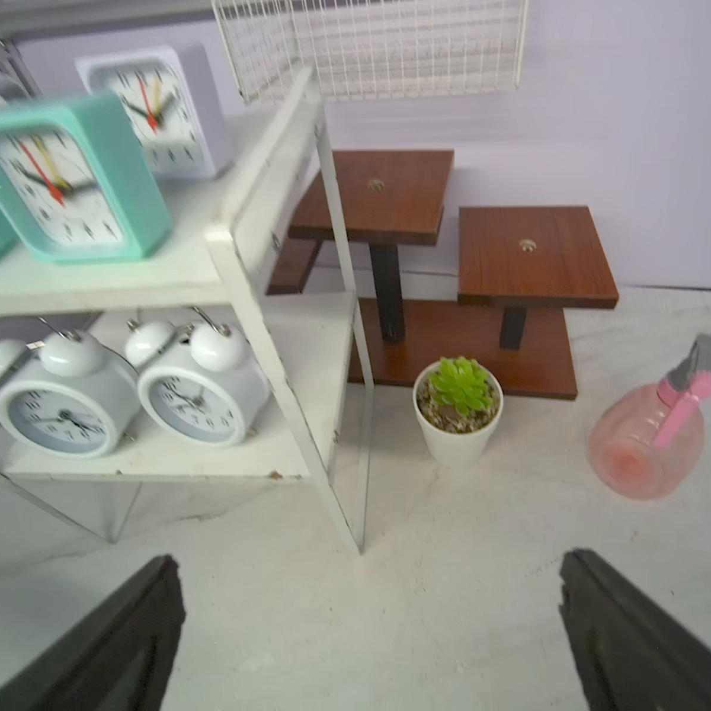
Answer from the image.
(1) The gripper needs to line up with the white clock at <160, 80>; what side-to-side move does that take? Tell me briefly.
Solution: Measured left/right from the fingertips, the white clock at <160, 80> sits 11.2 cm left.
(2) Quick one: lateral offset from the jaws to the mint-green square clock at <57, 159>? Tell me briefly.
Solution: Measured left/right from the fingertips, the mint-green square clock at <57, 159> sits 13.3 cm left.
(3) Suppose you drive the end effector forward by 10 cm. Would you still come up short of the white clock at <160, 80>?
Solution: Yes.
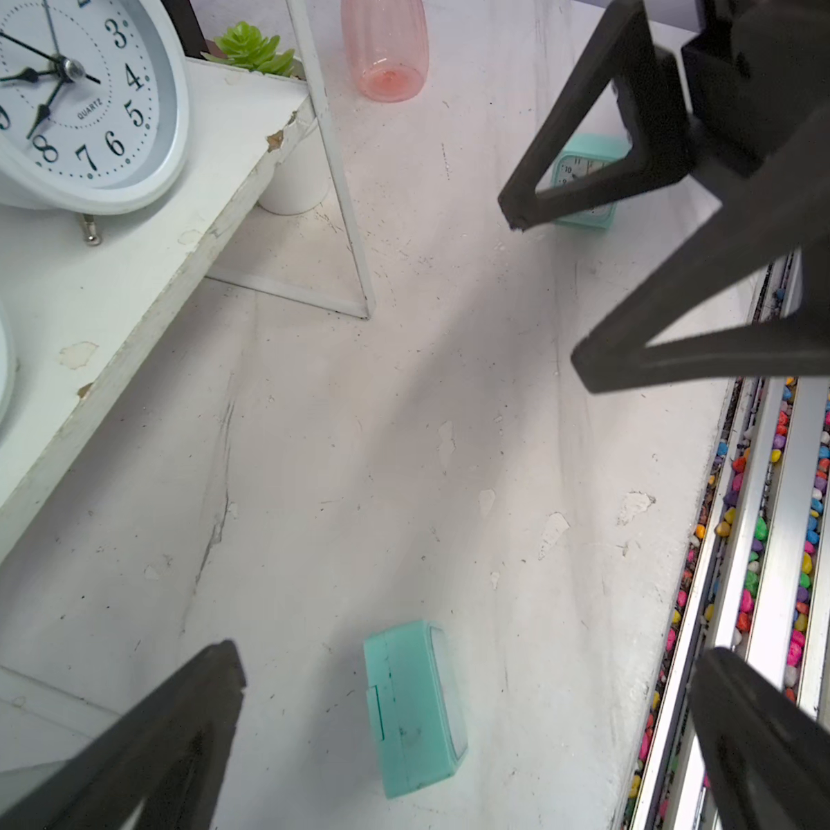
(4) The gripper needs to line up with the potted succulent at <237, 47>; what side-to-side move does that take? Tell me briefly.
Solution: Measured left/right from the fingertips, the potted succulent at <237, 47> sits 17.2 cm left.
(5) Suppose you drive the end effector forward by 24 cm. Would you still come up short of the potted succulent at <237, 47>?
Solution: Yes.
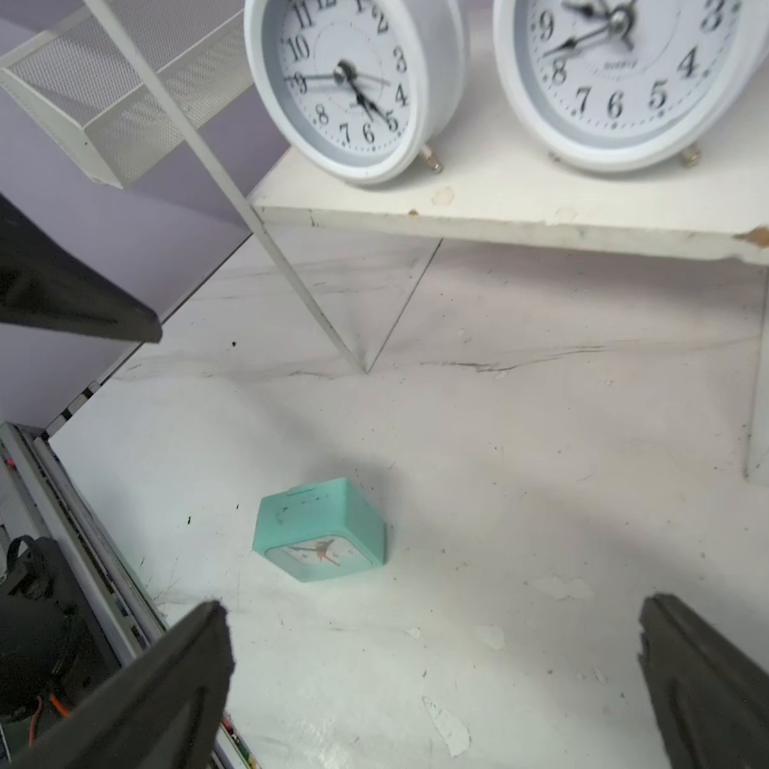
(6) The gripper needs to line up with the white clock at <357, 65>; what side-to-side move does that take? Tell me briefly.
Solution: Measured left/right from the fingertips, the white clock at <357, 65> sits 3.3 cm left.
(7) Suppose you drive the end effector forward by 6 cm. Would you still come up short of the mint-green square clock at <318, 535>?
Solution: Yes.
